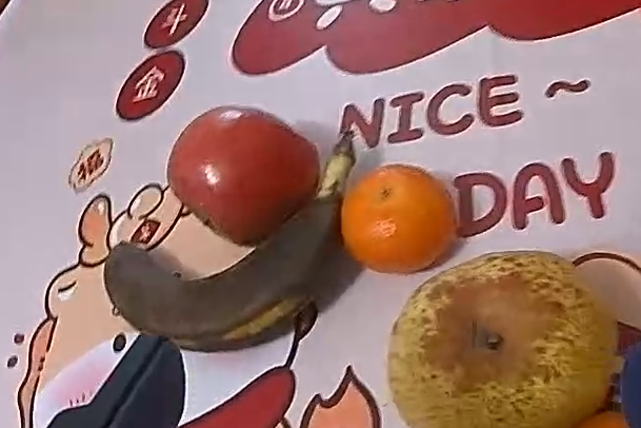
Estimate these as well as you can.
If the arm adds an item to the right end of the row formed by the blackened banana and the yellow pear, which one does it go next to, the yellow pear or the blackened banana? The yellow pear.
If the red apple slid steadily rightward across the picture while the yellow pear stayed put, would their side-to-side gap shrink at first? Yes.
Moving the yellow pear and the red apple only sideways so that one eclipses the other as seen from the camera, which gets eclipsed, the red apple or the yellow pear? The red apple.
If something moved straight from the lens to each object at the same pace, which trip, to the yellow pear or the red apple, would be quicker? The yellow pear.
